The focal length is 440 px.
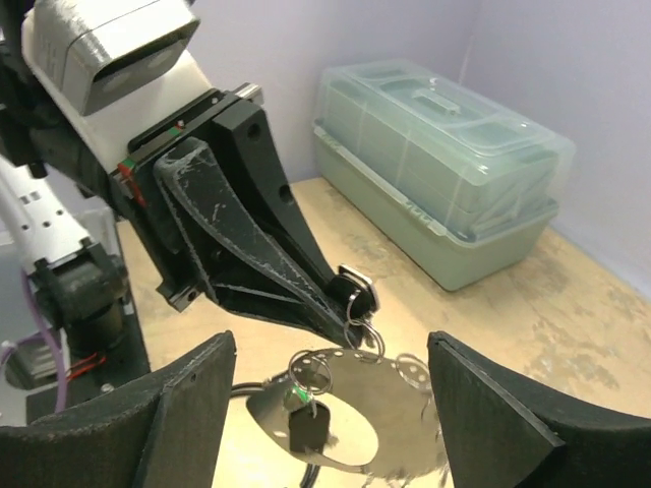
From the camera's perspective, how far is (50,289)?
448 mm

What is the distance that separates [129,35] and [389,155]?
22.26 inches

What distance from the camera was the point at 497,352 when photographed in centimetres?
58.1

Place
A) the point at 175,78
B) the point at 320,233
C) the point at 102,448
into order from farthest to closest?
the point at 320,233
the point at 175,78
the point at 102,448

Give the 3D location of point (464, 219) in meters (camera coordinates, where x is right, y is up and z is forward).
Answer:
(0.182, 0.033, 0.575)

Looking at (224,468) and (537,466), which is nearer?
(537,466)

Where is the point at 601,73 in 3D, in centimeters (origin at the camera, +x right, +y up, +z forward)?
(43.9, 27.1, 68.7)

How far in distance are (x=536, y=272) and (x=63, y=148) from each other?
26.78 inches

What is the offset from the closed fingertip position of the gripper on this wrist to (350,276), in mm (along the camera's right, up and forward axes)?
(9, 14, 54)

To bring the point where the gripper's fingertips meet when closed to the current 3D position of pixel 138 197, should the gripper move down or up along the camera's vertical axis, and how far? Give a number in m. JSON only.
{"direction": "up", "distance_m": 0.046}

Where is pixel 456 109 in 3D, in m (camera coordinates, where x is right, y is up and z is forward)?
(0.196, 0.202, 0.659)

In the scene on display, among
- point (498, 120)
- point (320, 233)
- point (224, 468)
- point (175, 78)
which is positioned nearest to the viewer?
point (175, 78)

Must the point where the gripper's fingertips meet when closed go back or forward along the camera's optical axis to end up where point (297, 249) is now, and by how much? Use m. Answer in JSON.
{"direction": "forward", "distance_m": 0.059}

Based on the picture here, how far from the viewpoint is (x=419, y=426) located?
7.58 inches

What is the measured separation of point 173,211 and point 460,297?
0.550m

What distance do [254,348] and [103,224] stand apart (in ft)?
1.192

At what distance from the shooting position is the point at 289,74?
781 millimetres

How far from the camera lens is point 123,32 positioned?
5.13 inches

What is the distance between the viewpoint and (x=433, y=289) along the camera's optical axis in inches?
26.27

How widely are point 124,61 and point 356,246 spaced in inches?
24.25

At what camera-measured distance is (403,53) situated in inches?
33.85

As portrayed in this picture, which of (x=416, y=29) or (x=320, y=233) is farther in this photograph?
(x=416, y=29)

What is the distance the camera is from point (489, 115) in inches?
25.76

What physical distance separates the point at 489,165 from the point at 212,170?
446 mm

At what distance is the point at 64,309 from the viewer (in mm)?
454

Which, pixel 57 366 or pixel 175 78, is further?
pixel 57 366

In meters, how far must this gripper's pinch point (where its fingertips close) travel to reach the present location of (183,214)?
0.082
